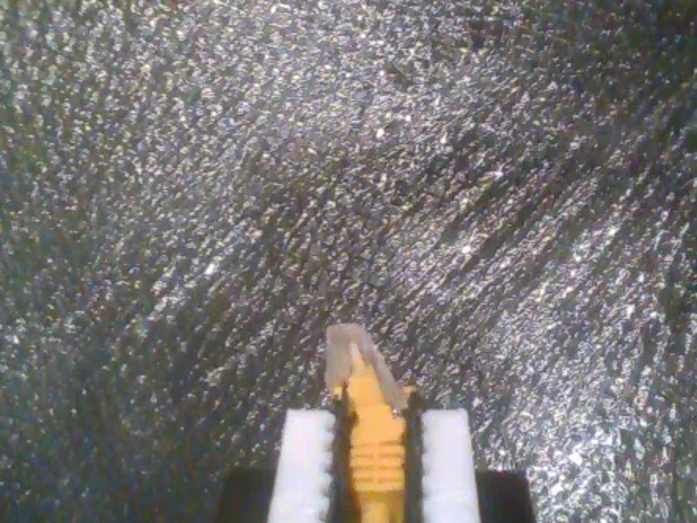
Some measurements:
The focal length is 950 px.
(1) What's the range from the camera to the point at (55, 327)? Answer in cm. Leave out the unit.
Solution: 40.6
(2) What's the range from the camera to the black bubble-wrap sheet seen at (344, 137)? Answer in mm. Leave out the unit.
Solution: 402
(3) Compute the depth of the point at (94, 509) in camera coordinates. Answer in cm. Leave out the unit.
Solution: 40.3
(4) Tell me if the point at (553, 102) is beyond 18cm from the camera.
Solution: yes
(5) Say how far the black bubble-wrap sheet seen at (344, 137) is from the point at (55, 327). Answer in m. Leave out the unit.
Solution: 0.144
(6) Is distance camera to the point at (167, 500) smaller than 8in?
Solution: no
